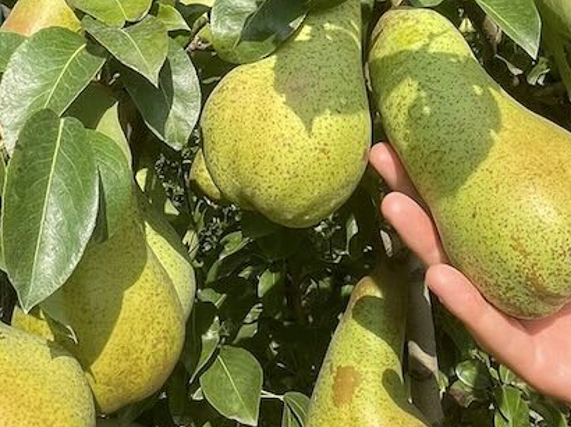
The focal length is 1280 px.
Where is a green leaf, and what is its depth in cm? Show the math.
Location: (48, 205)
Edge pixels: (28, 310), (59, 117)
Span in pixels = √((59 - 28)² + (310 - 117)²) = 195 px
True span ≈ 8.0 cm
Distance from the camera = focal length × true span / span in pixels = 1280 × 8.0 / 195 = 52.5 cm
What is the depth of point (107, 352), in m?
0.603
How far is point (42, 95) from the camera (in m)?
0.548
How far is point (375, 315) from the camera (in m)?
0.765
